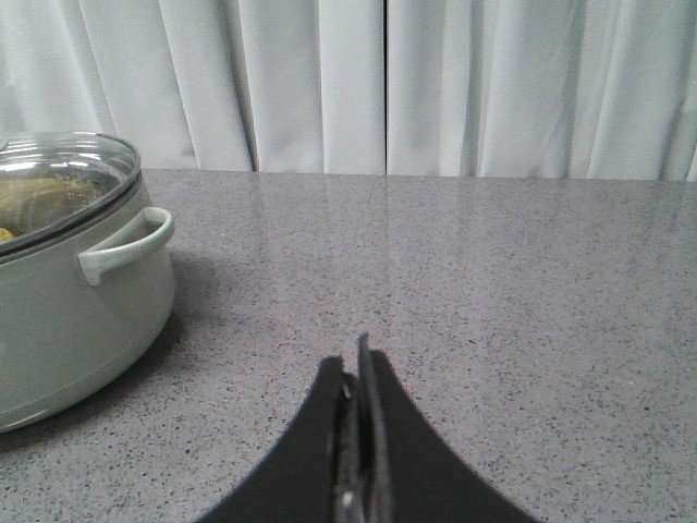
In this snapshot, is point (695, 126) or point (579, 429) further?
point (695, 126)

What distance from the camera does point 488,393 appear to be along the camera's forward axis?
1.260 ft

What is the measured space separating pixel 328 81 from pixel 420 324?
0.389 m

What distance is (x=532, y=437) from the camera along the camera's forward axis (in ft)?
1.143

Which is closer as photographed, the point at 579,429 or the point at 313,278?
the point at 579,429

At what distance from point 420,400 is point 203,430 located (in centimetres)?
15.2

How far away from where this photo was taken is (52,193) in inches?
19.40

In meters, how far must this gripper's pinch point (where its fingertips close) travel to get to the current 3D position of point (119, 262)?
0.270

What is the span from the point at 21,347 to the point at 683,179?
2.453ft

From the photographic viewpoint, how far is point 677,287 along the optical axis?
0.489 m

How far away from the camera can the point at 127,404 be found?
0.390 m

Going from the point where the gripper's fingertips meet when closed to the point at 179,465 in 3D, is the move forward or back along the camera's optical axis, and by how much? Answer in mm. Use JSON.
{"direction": "forward", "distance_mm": 226}

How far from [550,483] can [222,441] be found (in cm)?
20.6

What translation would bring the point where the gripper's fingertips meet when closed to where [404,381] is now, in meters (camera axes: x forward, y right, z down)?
(0.281, 0.041, 0.066)

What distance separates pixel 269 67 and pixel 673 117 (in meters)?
0.507

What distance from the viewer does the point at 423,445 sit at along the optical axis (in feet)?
0.257

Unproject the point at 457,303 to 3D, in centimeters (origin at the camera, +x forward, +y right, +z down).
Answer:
(48.2, 10.1, 4.9)

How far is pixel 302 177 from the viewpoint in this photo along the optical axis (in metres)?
0.770

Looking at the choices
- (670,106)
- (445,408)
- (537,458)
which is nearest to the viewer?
(537,458)

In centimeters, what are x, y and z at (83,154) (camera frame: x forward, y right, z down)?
(47.8, -23.1, -8.4)

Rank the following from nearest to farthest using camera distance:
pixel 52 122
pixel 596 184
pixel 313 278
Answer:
pixel 313 278, pixel 596 184, pixel 52 122

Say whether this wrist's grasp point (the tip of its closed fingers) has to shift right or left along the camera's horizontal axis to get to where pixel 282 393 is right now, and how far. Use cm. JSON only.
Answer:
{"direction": "left", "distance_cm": 4.8}

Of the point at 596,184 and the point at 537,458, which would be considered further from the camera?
the point at 596,184

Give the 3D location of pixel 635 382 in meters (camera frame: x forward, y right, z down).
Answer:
(0.387, 0.208, 0.096)

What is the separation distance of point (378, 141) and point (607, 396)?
0.461m

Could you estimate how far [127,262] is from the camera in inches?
13.60

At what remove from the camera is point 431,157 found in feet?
2.432
